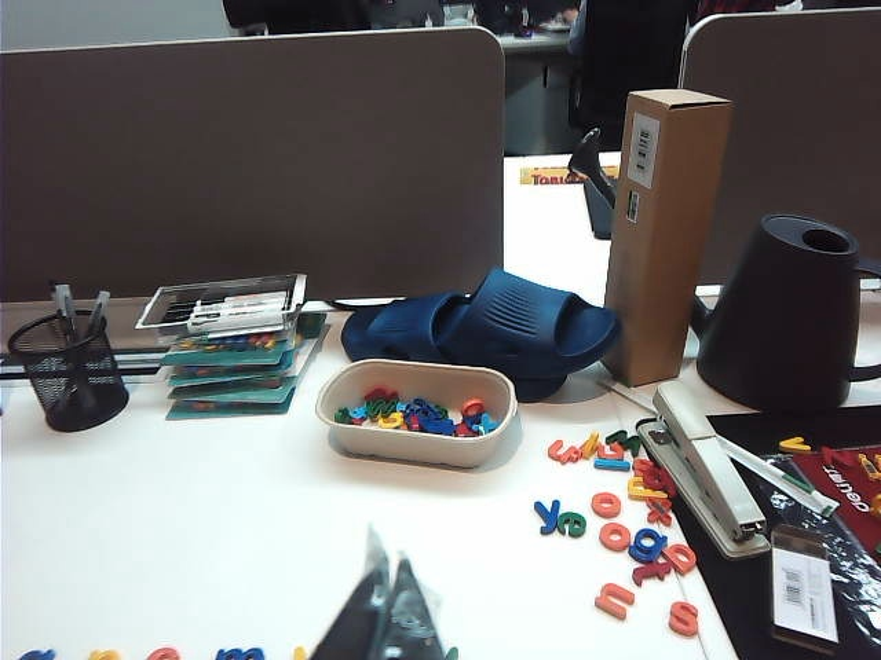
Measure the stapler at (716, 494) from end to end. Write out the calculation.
Actual size: about 15.0 cm
Endpoints: (653, 399), (756, 553)
Size in the image = sqrt((756 - 653)^2 + (553 - 399)^2) = 185 px
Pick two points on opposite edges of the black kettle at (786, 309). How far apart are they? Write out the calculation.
Actual size: about 19.5 cm
Endpoints: (786, 215), (786, 411)
Size in the image = 411 - 215 = 196 px
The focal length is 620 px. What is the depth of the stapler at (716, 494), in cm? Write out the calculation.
Depth = focal length * actual size / size in the image = 620 * 15.0 / 185 = 50.3 cm
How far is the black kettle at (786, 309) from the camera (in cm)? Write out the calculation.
Depth = focal length * actual size / size in the image = 620 * 19.5 / 196 = 61.7 cm
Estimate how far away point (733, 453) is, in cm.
57.2
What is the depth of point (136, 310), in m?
0.819
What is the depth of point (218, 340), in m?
0.705
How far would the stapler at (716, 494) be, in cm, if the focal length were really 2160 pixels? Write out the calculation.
Depth = focal length * actual size / size in the image = 2160 * 15.0 / 185 = 175.1 cm
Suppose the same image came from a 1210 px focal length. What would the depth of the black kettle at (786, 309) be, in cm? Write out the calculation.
Depth = focal length * actual size / size in the image = 1210 * 19.5 / 196 = 120.4 cm
